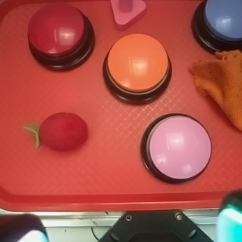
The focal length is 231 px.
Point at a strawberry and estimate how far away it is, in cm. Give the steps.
Position in the image: (62, 132)
Edge pixels: (51, 115), (66, 151)
Apparent span = √((66 − 51)² + (151 − 115)²) = 39 px
Physical span ≈ 4.4 cm
Distance from the camera = focal length × physical span / apparent span = 231 × 4.4 / 39 = 26.1 cm
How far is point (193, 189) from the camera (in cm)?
29.3
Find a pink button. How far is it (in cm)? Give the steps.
Position in the image: (178, 148)
Edge pixels: (141, 149), (211, 149)
Apparent span = 211 − 141 = 70 px
Physical span ≈ 8.4 cm
Distance from the camera = focal length × physical span / apparent span = 231 × 8.4 / 70 = 27.7 cm
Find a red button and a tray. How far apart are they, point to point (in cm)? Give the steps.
Red button: pixel (61, 34), depth ≈ 27.4 cm
Tray: pixel (0, 177), depth ≈ 29.0 cm
Gap in the image plane ≈ 19.5 cm
Depth gap = 29.0 − 27.4 = 1.6 cm
Total distance = √(gap in the image plane² + depth gap²) = √(19.5² + 1.6²) = 19.6 cm
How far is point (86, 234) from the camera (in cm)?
29.4
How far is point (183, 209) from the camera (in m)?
0.28
